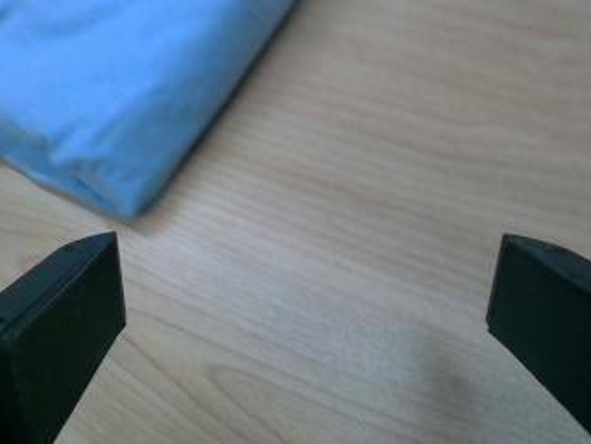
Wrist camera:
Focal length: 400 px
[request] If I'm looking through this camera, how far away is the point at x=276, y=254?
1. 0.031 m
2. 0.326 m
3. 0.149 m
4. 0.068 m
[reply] 3
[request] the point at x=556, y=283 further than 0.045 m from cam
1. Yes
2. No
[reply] 1
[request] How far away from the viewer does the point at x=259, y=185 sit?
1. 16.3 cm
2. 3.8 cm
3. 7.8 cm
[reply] 1
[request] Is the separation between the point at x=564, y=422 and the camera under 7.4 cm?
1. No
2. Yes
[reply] 1
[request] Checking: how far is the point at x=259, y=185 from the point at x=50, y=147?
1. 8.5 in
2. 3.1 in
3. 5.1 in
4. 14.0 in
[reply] 2
